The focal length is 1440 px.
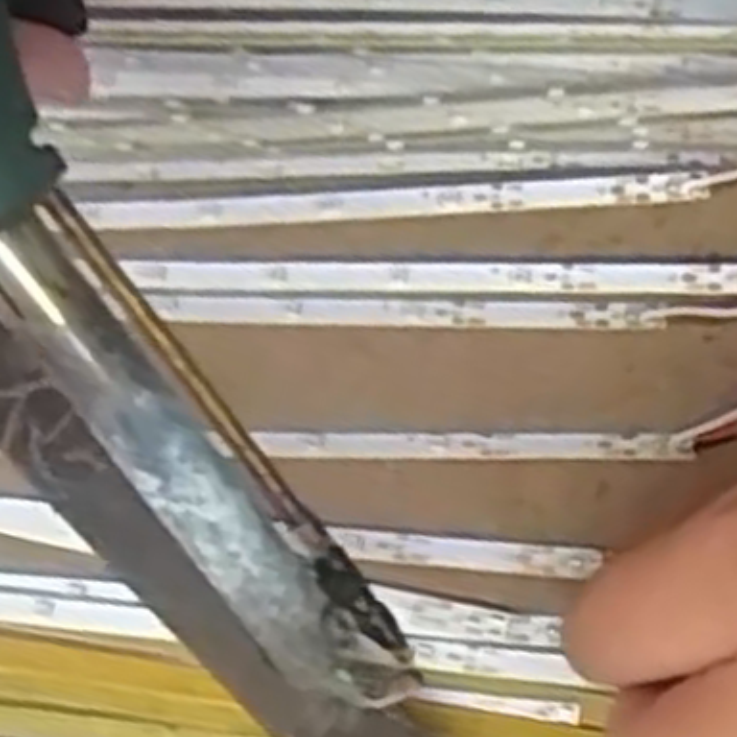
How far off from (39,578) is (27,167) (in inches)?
4.67

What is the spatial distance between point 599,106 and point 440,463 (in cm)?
7.9

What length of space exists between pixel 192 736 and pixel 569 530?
0.084 metres

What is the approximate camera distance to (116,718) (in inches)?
11.28

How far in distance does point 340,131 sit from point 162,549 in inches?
3.58

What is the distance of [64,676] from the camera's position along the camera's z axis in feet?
0.947

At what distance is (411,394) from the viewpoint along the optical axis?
294 mm

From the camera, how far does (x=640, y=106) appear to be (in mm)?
288

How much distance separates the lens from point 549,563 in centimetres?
28.4

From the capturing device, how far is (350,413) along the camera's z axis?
0.976ft

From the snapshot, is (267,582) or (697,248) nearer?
(267,582)

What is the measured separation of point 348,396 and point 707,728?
4.31 inches

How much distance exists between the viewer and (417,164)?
30.3cm

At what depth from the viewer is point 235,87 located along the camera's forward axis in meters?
0.306

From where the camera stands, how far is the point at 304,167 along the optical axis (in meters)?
0.305

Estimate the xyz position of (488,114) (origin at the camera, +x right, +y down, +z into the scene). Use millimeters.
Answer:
(24, -51, 291)

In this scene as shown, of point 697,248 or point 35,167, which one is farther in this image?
point 697,248

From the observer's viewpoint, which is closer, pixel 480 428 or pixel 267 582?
pixel 267 582

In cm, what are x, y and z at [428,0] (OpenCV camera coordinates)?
(1.3, -7.9, 31.3)

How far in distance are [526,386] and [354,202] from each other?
0.052 meters

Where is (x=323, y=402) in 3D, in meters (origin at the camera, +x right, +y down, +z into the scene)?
(-0.009, 0.007, 0.299)
